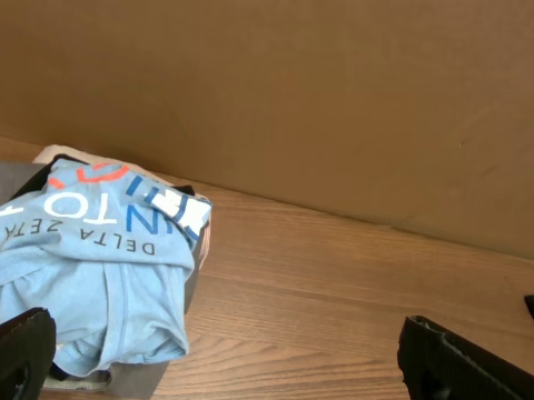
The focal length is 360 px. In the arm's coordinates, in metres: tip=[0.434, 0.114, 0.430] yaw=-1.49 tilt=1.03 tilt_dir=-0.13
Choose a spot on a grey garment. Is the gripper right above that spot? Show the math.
Grey garment: pixel (132, 379)
Going straight down, the gripper lands at: (114, 394)
Error right in the image: about 0.014 m
Error up in the image: about 0.014 m
Image right, in the arm's axes = (cos(yaw), sin(yaw)) = (cos(-1.49), sin(-1.49)) = (0.081, -0.997)
Image up, in the arm's axes = (-sin(yaw), cos(yaw)) = (0.997, 0.081)
Move = error right * image right + error up * image up = 0.014 * (0.081, -0.997) + 0.014 * (0.997, 0.081) = (0.015, -0.013) m
Goal = tip + move = (0.434, 0.114) + (0.015, -0.013) = (0.449, 0.101) m
Length of the move = sqrt(0.015^2 + (-0.013)^2) = 0.01985 m
Lined up (within 0.02 m)? 0.01985 < 0.02, so yes
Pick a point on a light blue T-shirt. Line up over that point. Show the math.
Light blue T-shirt: pixel (78, 251)
Going straight down, the gripper lands at: (114, 394)
Error right in the image: about -0.062 m
Error up in the image: about 0.105 m
Image right, in the arm's axes = (cos(yaw), sin(yaw)) = (cos(-1.49), sin(-1.49)) = (0.081, -0.997)
Image up, in the arm's axes = (-sin(yaw), cos(yaw)) = (0.997, 0.081)
Move = error right * image right + error up * image up = -0.062 * (0.081, -0.997) + 0.105 * (0.997, 0.081) = (0.100, 0.070) m
Goal = tip + move = (0.434, 0.114) + (0.100, 0.070) = (0.534, 0.184) m
Length of the move = sqrt(0.100^2 + 0.070^2) = 0.122 m
Already lined up (within 0.02 m)? 0.122 >= 0.02, so no
